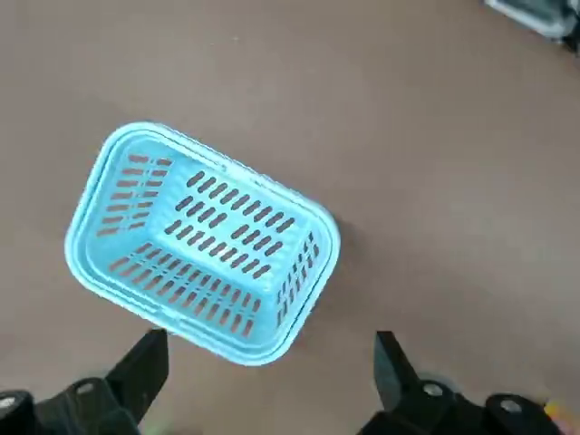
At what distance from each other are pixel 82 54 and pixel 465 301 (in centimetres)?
78.6

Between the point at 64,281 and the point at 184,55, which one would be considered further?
the point at 64,281

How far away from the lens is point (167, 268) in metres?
0.56

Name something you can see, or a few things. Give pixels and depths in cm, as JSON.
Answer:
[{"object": "light-blue basket", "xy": [200, 239], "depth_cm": 62.5}]

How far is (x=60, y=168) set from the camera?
61.6 cm

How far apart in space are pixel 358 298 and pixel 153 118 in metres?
0.48

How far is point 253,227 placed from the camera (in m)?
0.62

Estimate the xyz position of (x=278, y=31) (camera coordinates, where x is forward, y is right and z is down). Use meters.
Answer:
(0.569, -0.021, -0.312)

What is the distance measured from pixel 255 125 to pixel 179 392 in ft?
1.72

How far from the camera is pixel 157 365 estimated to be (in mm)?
133

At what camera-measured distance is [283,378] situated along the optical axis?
66.2cm

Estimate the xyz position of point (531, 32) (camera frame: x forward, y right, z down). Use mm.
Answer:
(553, 381, -302)

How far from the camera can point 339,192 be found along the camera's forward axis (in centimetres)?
60.4

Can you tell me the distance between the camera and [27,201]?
627 mm

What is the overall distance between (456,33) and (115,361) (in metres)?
0.84

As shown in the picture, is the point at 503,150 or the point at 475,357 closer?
the point at 503,150

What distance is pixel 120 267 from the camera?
502 millimetres

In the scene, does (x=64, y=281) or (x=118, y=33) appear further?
(x=64, y=281)
